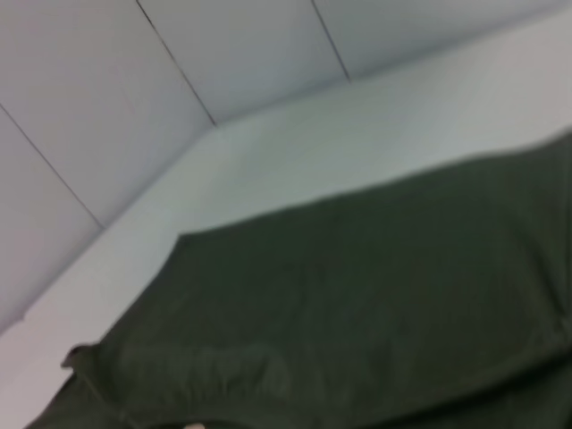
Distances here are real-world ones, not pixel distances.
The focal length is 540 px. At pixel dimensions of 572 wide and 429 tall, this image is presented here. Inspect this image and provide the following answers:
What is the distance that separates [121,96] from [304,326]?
2.637 ft

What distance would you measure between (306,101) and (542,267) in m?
0.745

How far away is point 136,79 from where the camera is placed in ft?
3.741

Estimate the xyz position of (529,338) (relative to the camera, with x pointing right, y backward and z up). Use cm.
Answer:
(14.9, -34.3, -7.7)

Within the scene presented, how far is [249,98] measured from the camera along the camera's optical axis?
1.185m

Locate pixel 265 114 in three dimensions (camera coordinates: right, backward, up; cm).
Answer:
(-5.4, -114.6, 21.4)

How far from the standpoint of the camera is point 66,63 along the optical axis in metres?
1.023

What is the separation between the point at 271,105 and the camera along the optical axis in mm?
1172

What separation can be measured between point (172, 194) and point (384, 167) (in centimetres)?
48.8

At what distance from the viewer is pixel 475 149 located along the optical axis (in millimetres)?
581

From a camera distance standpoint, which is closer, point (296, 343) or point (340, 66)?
point (296, 343)

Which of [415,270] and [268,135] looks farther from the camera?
[268,135]

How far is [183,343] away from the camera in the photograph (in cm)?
55.8

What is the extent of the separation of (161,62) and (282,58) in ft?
0.955

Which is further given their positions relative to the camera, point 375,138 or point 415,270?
point 375,138

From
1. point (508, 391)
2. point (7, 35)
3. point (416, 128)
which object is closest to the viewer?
point (508, 391)

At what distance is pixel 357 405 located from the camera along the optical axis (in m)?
0.373

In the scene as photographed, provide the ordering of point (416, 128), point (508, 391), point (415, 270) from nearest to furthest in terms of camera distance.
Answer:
point (508, 391)
point (415, 270)
point (416, 128)

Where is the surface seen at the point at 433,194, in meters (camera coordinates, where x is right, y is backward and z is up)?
(0.143, -0.548, 0.022)

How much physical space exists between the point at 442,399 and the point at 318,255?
24.4cm

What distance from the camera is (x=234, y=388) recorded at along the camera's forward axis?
456 millimetres

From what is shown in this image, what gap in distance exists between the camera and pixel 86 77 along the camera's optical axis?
3.448 ft

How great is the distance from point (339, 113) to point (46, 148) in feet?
1.725
